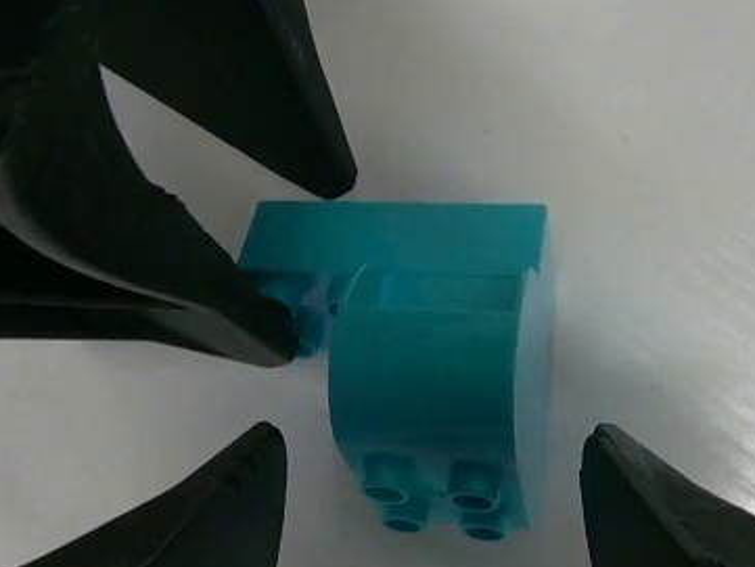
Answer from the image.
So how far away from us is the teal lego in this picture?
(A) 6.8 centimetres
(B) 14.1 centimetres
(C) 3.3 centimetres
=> B
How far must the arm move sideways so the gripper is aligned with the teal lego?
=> 0.1 centimetres to the left
